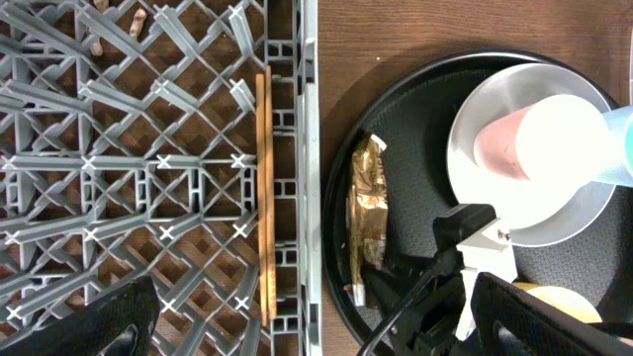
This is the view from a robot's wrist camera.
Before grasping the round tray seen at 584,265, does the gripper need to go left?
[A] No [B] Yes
A

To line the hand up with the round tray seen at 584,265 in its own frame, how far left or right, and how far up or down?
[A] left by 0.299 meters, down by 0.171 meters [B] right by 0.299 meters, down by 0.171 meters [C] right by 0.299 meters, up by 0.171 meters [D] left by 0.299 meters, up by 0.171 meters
B

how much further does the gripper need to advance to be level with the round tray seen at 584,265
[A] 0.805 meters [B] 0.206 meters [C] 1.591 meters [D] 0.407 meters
B

